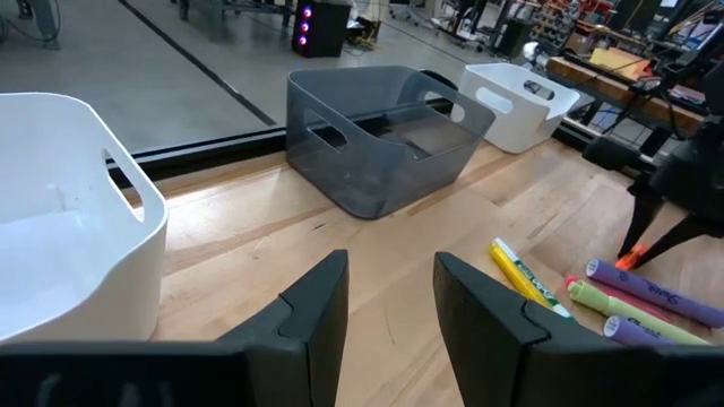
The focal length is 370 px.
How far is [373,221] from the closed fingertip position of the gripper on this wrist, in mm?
221

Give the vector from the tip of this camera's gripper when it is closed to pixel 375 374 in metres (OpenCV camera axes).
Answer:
(-0.004, 0.080, 0.105)

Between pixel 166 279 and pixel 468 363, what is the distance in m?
0.209

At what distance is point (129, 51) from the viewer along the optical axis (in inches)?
104.59

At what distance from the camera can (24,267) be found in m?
0.210

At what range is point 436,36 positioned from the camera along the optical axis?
4.704 metres

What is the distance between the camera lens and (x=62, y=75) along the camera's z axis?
214.5 centimetres

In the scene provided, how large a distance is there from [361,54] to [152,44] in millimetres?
1753

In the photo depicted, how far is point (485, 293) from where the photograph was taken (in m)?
0.078

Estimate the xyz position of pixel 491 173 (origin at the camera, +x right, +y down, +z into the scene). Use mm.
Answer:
(163, -42, 470)

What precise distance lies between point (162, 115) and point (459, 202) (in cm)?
214.8

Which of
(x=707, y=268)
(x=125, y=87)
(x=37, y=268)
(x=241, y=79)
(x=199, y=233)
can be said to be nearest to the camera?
(x=37, y=268)

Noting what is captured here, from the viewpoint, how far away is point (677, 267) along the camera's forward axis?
0.401 metres

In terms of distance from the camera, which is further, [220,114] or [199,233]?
[220,114]

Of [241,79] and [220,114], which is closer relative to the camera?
[220,114]

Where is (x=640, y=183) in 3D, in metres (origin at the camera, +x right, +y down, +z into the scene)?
(0.271, -0.022, 0.355)

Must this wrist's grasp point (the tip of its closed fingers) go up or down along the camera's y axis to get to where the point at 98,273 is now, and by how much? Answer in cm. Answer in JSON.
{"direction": "down", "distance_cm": 2.1}

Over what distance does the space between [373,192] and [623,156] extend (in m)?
0.260

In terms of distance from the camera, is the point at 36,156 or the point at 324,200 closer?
the point at 36,156

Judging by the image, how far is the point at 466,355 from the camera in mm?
82

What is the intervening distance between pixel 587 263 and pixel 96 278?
0.409 metres

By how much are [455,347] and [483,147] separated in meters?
0.484

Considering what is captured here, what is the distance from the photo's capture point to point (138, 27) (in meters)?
3.074

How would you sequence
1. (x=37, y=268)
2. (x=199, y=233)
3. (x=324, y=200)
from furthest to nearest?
(x=324, y=200) → (x=199, y=233) → (x=37, y=268)

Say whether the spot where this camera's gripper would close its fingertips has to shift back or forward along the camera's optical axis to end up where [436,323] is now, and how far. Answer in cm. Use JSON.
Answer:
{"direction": "forward", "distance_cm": 14.6}

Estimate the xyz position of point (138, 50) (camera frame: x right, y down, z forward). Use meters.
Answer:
(-1.679, -1.161, 2.698)

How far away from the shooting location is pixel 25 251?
0.713ft
